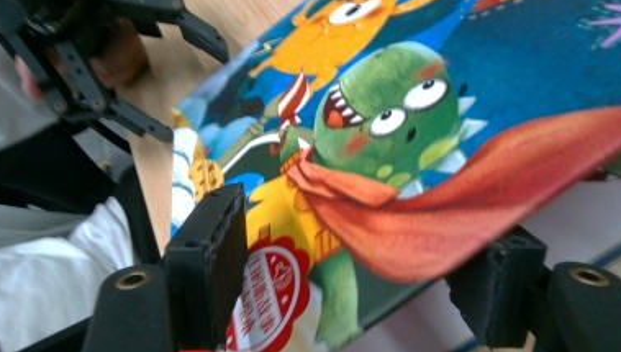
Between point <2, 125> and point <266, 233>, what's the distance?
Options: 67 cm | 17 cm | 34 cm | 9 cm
34 cm
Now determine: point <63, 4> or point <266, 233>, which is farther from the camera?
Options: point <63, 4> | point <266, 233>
point <63, 4>
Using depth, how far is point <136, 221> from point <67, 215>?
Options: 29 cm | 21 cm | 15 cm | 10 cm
15 cm
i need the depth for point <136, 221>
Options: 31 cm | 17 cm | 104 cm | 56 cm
31 cm
